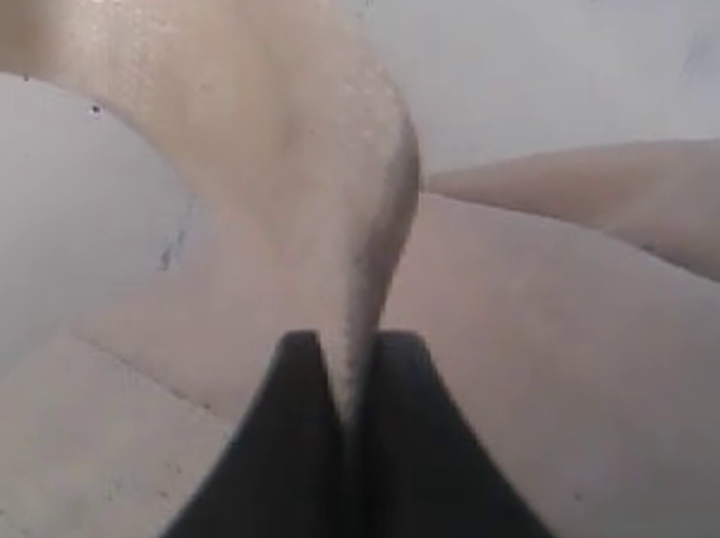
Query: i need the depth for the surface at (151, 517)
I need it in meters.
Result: 0.284 meters
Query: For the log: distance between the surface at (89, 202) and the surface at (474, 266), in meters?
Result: 0.118 meters
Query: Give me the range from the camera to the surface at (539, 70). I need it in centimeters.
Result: 43.9 centimeters
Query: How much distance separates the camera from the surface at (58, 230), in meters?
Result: 0.352 meters
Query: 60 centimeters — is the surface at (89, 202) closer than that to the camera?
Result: Yes
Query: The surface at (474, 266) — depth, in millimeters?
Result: 350 millimeters
